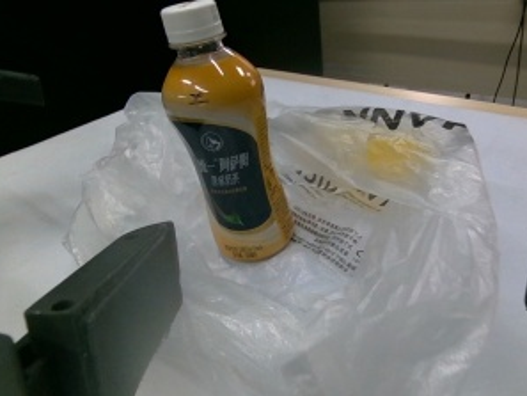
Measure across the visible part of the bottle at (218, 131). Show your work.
True size ≈ 5.0 cm
Edges: (186, 144), (265, 114)
Size in pixels = √((265 - 186)² + (144 - 114)²) = 85 px
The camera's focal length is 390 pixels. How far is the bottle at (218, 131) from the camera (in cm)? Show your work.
Depth = focal length × true size / size in pixels = 390 × 5.0 / 85 = 22.9 cm
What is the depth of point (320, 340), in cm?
21.3
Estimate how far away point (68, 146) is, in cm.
50.2
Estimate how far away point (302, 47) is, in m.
1.412
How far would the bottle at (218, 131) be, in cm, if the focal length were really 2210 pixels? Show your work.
Depth = focal length × true size / size in pixels = 2210 × 5.0 / 85 = 130.0 cm
